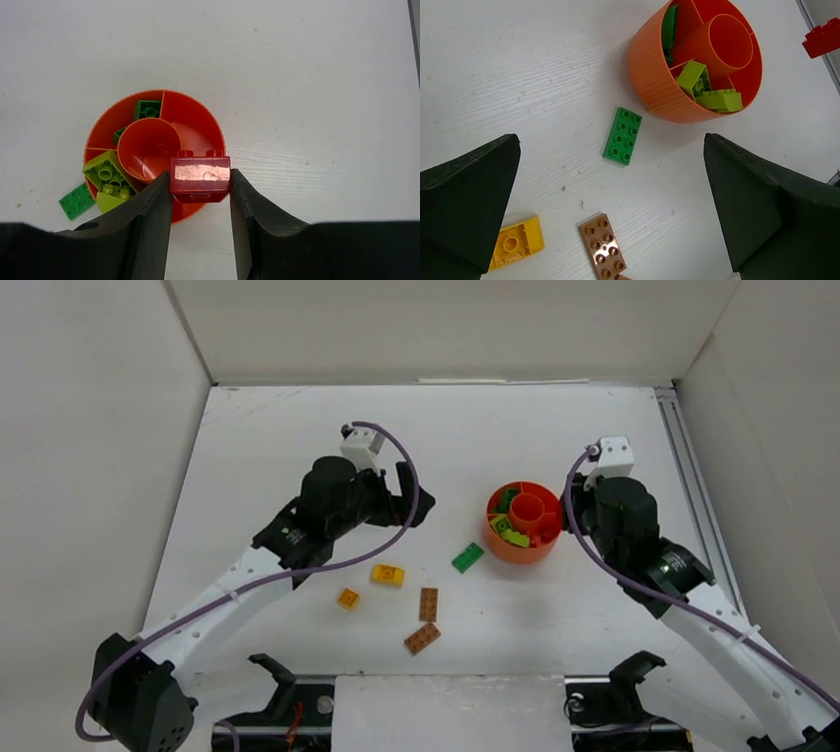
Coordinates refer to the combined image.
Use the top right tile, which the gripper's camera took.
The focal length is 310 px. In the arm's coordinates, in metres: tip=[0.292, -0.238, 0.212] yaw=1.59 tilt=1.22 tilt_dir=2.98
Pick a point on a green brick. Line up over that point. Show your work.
Green brick: pixel (622, 136)
Where the gripper would land: (533, 172)
Offset right in the image: about 0.100 m
Offset up in the image: about 0.044 m
Image right, in the arm's axes = (cos(yaw), sin(yaw)) = (cos(1.59), sin(1.59)) = (-0.019, 1.000)
Image up, in the arm's axes = (-sin(yaw), cos(yaw)) = (-1.000, -0.019)
Move = offset right * image right + offset up * image up = 0.100 * (-0.019, 1.000) + 0.044 * (-1.000, -0.019) = (-0.046, 0.099) m
New position = tip + move = (0.292, -0.238) + (-0.046, 0.099) = (0.246, -0.139) m
Length of the move = sqrt((-0.046)^2 + 0.099^2) = 0.109 m
Already lined up (within 0.02 m)? 0.109 >= 0.02, so no
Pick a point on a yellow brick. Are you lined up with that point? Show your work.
Yellow brick: pixel (517, 244)
Where the gripper would land: (533, 172)
Offset right in the image: about -0.013 m
Offset up in the image: about -0.067 m
Image right, in the arm's axes = (cos(yaw), sin(yaw)) = (cos(1.59), sin(1.59)) = (-0.019, 1.000)
Image up, in the arm's axes = (-sin(yaw), cos(yaw)) = (-1.000, -0.019)
Move = offset right * image right + offset up * image up = -0.013 * (-0.019, 1.000) + (-0.067) * (-1.000, -0.019) = (0.067, -0.012) m
New position = tip + move = (0.292, -0.238) + (0.067, -0.012) = (0.359, -0.250) m
Length of the move = sqrt(0.067^2 + (-0.012)^2) = 0.068 m
Lined up (within 0.02 m)? 0.068 >= 0.02, so no
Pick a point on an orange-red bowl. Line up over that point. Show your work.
Orange-red bowl: pixel (656, 75)
Where the gripper would land: (533, 172)
Offset right in the image: about 0.107 m
Offset up in the image: about 0.097 m
Image right, in the arm's axes = (cos(yaw), sin(yaw)) = (cos(1.59), sin(1.59)) = (-0.019, 1.000)
Image up, in the arm's axes = (-sin(yaw), cos(yaw)) = (-1.000, -0.019)
Move = offset right * image right + offset up * image up = 0.107 * (-0.019, 1.000) + 0.097 * (-1.000, -0.019) = (-0.099, 0.105) m
New position = tip + move = (0.292, -0.238) + (-0.099, 0.105) = (0.193, -0.133) m
Length of the move = sqrt((-0.099)^2 + 0.105^2) = 0.144 m
Already lined up (within 0.02 m)? 0.144 >= 0.02, so no
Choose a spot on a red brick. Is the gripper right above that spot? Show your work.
Red brick: pixel (837, 31)
Where the gripper would land: (533, 172)
Offset right in the image: about 0.225 m
Offset up in the image: about 0.115 m
Image right, in the arm's axes = (cos(yaw), sin(yaw)) = (cos(1.59), sin(1.59)) = (-0.019, 1.000)
Image up, in the arm's axes = (-sin(yaw), cos(yaw)) = (-1.000, -0.019)
Move = offset right * image right + offset up * image up = 0.225 * (-0.019, 1.000) + 0.115 * (-1.000, -0.019) = (-0.119, 0.223) m
New position = tip + move = (0.292, -0.238) + (-0.119, 0.223) = (0.173, -0.015) m
Length of the move = sqrt((-0.119)^2 + 0.223^2) = 0.253 m
Lined up (within 0.02 m)? 0.253 >= 0.02, so no
